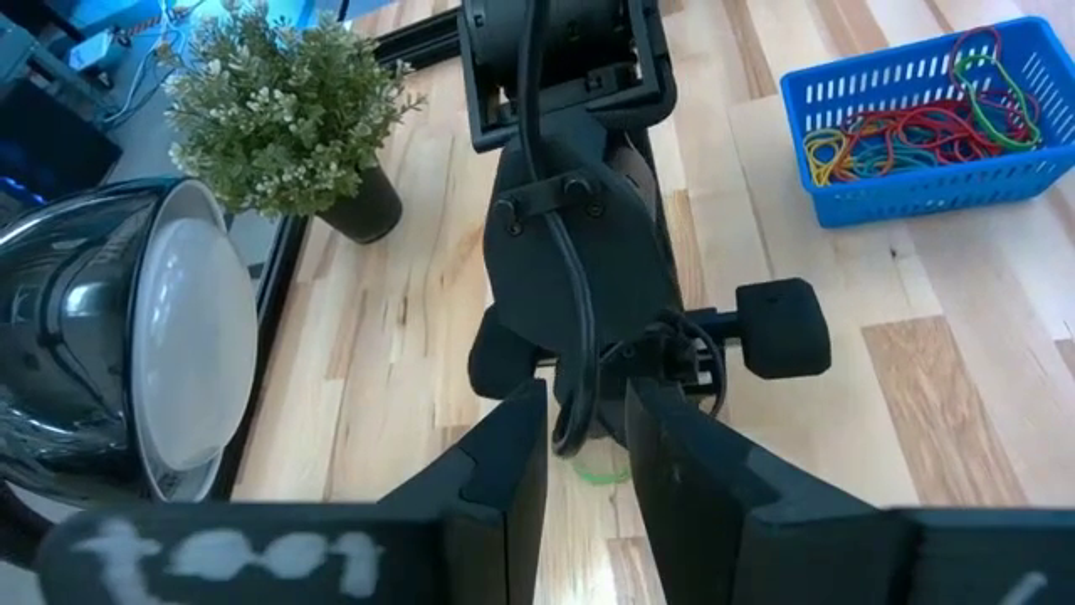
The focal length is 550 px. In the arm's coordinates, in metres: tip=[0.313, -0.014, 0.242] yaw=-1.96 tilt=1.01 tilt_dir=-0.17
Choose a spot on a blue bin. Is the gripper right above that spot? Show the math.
Blue bin: at (891, 78)
Where the gripper would land: (707, 588)
Error right in the image ≈ 0.184 m
Error up in the image ≈ 0.306 m
Image right, in the arm's axes = (cos(yaw), sin(yaw)) = (cos(-1.96), sin(-1.96)) = (-0.379, -0.925)
Image up, in the arm's axes = (-sin(yaw), cos(yaw)) = (0.925, -0.379)
Move = error right · image right + error up · image up = 0.184 · (-0.379, -0.925) + 0.306 · (0.925, -0.379) = (0.213, -0.286) m
Goal = tip + move = (0.313, -0.014) + (0.213, -0.286) = (0.526, -0.300) m
Distance to move = √(0.213² + (-0.286)²) = 0.357 m
Lined up (within 0.02 m)? 0.357 ≥ 0.02, so no
